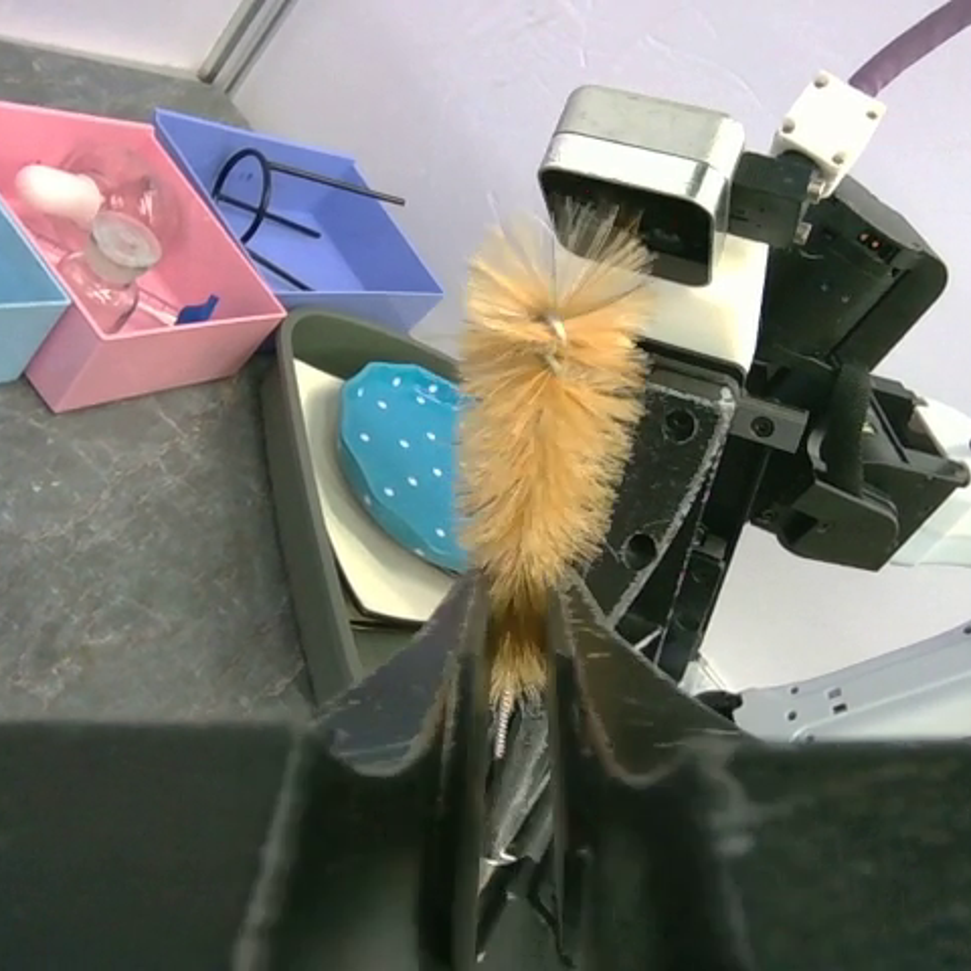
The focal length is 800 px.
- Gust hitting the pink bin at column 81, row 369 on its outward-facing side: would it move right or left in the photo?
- right
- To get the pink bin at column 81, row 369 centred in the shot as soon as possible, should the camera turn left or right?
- left
